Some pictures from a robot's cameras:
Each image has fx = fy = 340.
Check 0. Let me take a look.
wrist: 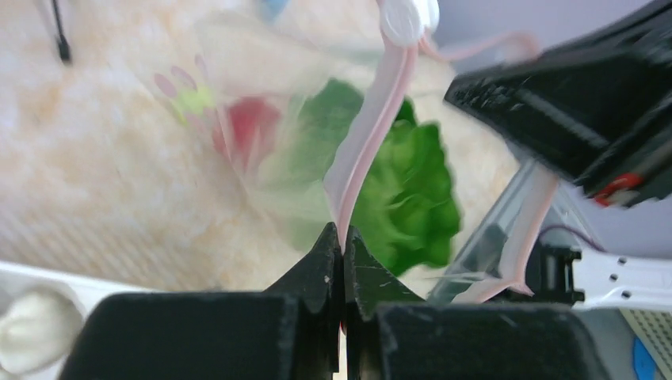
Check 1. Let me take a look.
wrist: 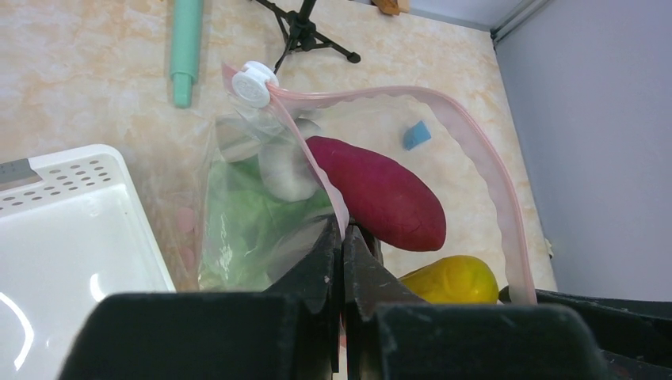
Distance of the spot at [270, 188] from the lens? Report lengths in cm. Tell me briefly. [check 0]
About 39 cm.
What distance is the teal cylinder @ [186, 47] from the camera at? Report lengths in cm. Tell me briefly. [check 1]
42 cm or so.
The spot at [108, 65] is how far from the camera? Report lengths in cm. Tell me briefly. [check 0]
Looks like 36 cm.
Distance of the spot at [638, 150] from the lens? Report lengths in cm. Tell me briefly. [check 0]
Roughly 14 cm.
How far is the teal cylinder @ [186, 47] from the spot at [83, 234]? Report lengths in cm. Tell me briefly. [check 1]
Around 24 cm, point to point.
